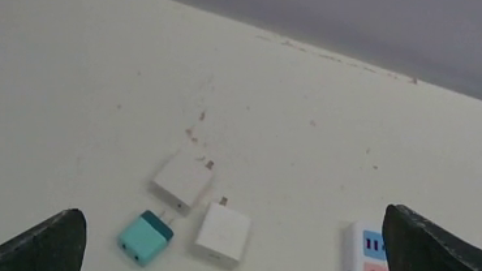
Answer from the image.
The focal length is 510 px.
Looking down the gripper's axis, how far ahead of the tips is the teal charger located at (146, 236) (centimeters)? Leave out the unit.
19.0

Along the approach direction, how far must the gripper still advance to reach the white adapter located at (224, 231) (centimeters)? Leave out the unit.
20.8

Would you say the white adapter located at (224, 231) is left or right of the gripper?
left

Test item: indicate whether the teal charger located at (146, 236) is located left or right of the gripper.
left

